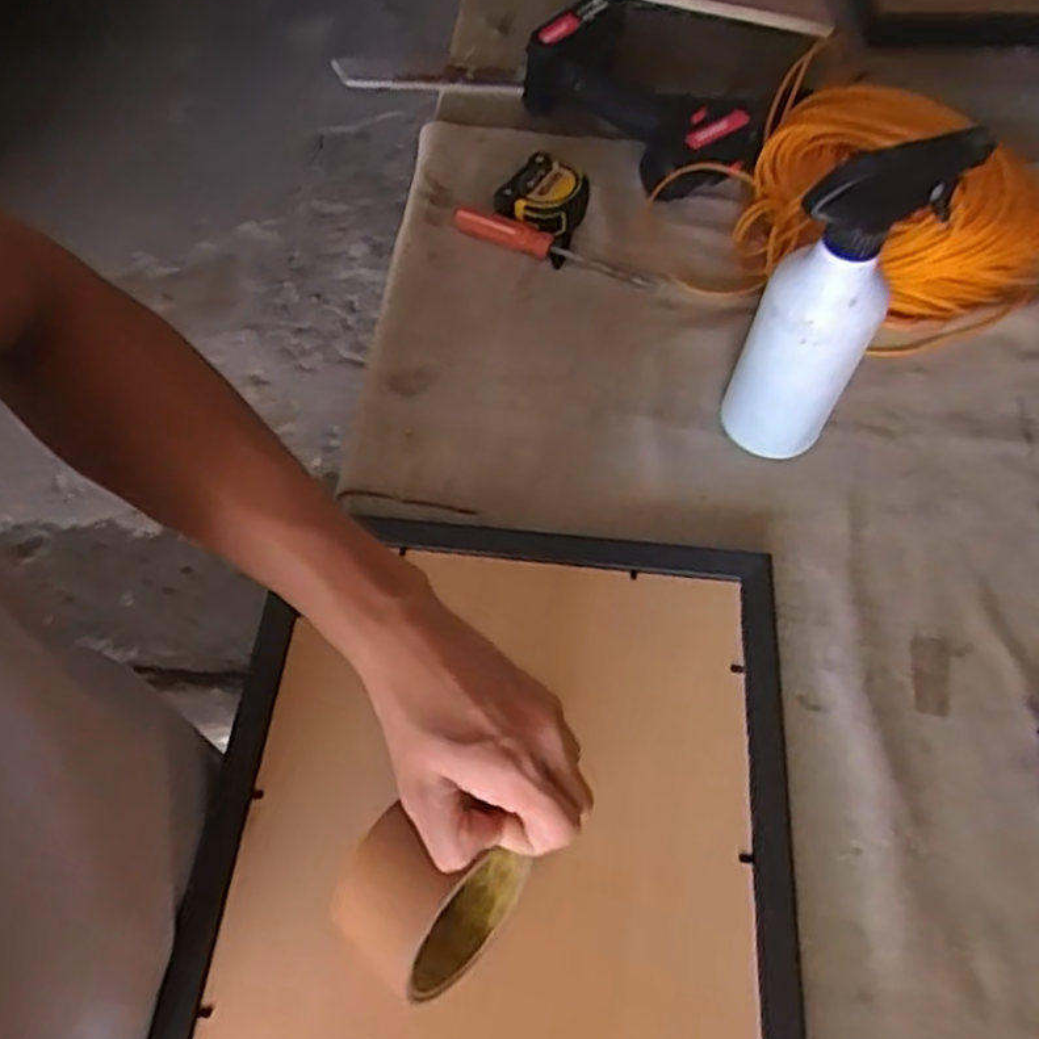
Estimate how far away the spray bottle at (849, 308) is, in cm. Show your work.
Edge pixels: (965, 128), (761, 459)
Actual size parallel to the image plane ≈ 23.3 cm
Apparent size = sqrt((965 - 761)^2 + (459 - 128)^2) = 389 px
Focal length ≈ 890 px
Distance from the camera = focal length * actual size / apparent size = 890 * 23.3 / 389 = 53.3 cm
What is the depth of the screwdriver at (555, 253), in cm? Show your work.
Edge pixels: (454, 215), (655, 287)
Actual size parallel to the image plane ≈ 17.8 cm
Apparent size = sqrt((655 - 454)^2 + (287 - 215)^2) = 214 px
Distance from the camera = focal length * actual size / apparent size = 890 * 17.8 / 214 = 74.0 cm
